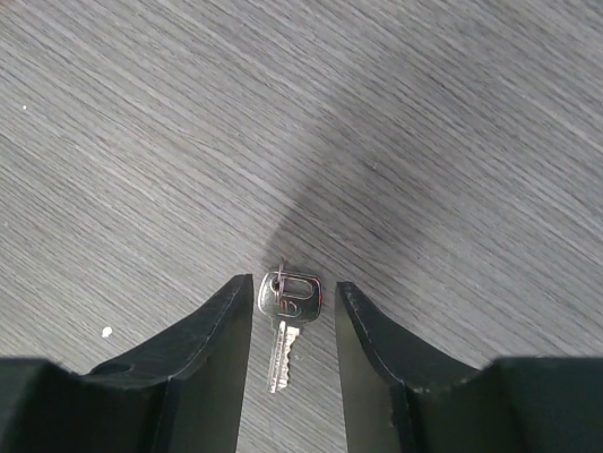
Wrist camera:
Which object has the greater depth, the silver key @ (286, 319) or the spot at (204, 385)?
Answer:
It would be the silver key @ (286, 319).
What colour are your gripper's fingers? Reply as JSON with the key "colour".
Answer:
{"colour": "black"}
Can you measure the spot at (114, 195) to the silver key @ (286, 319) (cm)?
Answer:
8.4 cm
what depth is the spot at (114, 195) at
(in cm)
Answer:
I'd say 17.4 cm.
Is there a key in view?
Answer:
Yes, there is a key lying between the gripper's fingers.
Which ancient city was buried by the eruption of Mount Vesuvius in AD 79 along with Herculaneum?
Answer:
Pompeii was buried by that eruption.
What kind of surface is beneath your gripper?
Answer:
It is a grey surface with a streaky, wood-like grain.
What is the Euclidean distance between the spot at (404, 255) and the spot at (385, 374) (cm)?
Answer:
They're about 9.7 cm apart.
